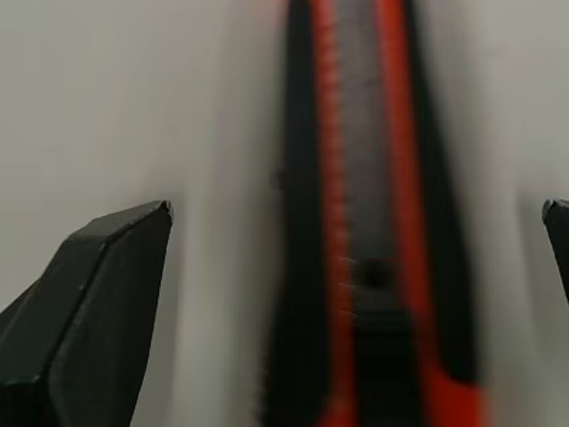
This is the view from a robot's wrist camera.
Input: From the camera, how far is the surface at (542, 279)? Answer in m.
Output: 0.104 m or so.
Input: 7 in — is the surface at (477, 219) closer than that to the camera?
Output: Yes.
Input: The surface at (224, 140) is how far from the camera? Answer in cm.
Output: Roughly 11.3 cm from the viewpoint.
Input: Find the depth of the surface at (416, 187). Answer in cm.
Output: Its depth is about 9.5 cm.
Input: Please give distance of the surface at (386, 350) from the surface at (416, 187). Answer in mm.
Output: roughly 28 mm
